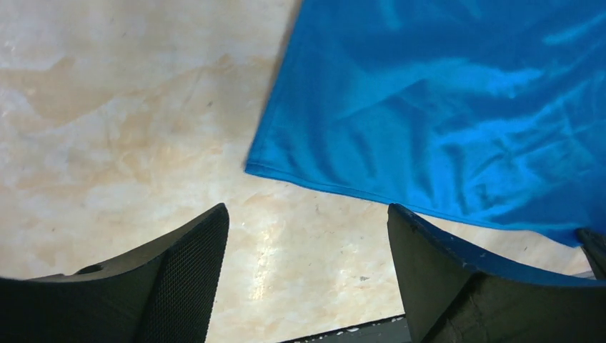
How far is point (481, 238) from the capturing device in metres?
0.36

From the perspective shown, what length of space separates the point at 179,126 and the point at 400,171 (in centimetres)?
17.1

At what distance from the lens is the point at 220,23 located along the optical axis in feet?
0.51

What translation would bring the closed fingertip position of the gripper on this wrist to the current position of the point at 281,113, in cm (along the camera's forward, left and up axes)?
(4.2, 1.7, 5.5)

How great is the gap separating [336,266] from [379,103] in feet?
0.51

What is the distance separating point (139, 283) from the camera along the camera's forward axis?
0.07m

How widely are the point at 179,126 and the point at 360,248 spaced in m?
0.19

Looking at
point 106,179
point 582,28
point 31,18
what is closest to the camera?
point 31,18

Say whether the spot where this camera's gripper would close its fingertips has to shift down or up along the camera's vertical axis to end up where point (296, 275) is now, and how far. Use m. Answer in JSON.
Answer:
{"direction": "down", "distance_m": 0.073}

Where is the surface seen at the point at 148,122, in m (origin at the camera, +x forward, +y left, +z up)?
(0.166, 0.086, 0.026)

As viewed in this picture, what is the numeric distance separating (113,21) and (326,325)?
0.32m

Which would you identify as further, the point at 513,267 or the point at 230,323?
the point at 230,323

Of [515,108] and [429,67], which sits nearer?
[429,67]

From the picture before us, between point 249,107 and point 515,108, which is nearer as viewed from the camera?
point 249,107

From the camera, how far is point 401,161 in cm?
24.7

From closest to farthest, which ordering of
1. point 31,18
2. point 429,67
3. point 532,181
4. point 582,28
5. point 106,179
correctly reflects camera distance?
point 31,18
point 106,179
point 429,67
point 582,28
point 532,181

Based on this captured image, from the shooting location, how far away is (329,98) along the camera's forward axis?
0.20 m

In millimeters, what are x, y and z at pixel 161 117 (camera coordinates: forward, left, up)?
(167, 80, 29)

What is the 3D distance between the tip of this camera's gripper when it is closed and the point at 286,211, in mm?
85

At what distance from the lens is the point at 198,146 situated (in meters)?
0.18

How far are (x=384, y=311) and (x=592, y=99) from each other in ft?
1.01

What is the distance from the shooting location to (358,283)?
31.4 cm

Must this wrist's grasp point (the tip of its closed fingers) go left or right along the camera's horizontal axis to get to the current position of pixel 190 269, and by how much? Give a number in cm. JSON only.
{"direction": "left", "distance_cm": 3.8}

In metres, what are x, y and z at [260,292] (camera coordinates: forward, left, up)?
(0.267, 0.041, -0.105)

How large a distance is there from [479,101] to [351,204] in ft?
0.43

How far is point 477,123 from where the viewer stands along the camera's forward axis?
256 millimetres

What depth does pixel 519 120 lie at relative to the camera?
0.899 feet
